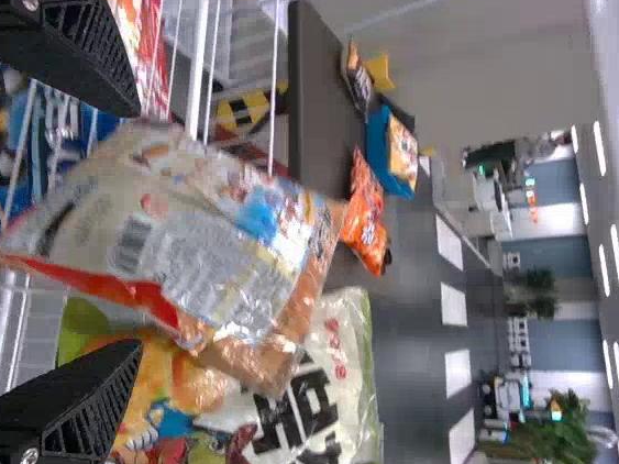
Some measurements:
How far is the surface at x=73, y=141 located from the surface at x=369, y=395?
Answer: 0.314 m
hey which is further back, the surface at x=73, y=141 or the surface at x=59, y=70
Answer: The surface at x=73, y=141
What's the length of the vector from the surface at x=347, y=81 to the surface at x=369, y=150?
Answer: 0.228 m
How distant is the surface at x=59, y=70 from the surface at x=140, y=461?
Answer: 0.227 m
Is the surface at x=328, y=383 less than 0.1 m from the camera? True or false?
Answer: False
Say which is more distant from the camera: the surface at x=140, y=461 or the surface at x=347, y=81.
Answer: The surface at x=347, y=81
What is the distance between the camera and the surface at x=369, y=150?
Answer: 1.378 m
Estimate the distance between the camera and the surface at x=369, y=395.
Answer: 0.292 m
